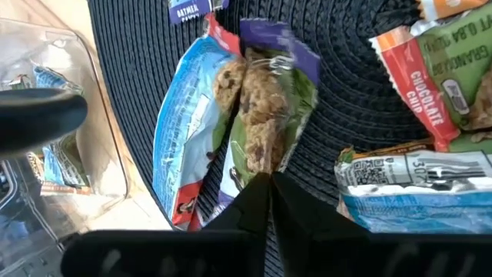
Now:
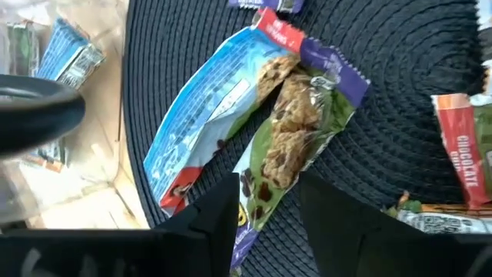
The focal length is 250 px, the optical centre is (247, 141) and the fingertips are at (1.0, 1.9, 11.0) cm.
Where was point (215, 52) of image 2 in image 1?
[175, 73]
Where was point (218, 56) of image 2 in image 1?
[178, 77]
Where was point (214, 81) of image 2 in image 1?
[179, 102]
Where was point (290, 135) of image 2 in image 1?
[262, 126]
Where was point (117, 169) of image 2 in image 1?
[127, 181]
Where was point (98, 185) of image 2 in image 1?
[117, 198]
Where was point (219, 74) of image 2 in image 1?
[182, 94]
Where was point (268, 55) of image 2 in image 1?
[217, 64]
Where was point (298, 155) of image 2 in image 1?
[273, 145]
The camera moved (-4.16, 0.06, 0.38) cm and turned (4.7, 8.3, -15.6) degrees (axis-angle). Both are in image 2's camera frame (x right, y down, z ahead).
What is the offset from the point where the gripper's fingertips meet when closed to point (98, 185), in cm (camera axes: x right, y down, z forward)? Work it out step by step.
In image 1: (117, 198)
Lens distortion: small
Without the rotation = (117, 198) rotated by (-4.7, -8.3, 15.6) degrees = (49, 179)
Disparity in x = 49 - 98 = -49 px
Pixels from centre = 49 - 247 = -198 px
Depth = (focal length * move right - pixels from centre * move ahead) / disparity = (250 * (-4.16) - (-198) * 0.38) / (-49) = (-1040 - (-75.24)) / (-49) = -964.76 / (-49) = 19.7 cm
Right of the camera ~ -11.9 cm
Down from the camera ~ 3.5 cm
Offset = (right, down, depth) - fingertips = (-11.9, 3.5, 19.7) - (1.0, 1.9, 11.0) = (-12.9, 1.6, 8.7) cm
Would closing now pinch that exact spot? no
